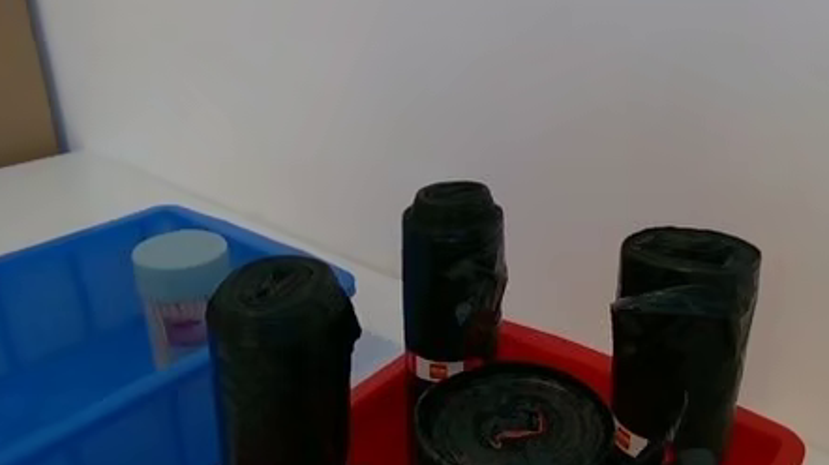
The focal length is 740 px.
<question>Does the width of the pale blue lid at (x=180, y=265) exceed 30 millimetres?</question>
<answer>yes</answer>
